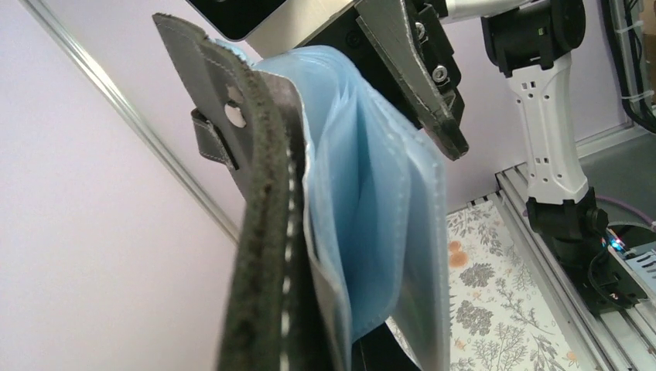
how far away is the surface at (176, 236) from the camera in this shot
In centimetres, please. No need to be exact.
83 cm

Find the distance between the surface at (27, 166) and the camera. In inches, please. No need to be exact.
24 in

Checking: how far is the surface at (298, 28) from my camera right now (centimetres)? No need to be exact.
16 cm

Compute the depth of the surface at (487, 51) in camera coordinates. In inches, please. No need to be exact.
16 in

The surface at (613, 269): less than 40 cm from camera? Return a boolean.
False

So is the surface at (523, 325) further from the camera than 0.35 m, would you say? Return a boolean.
True

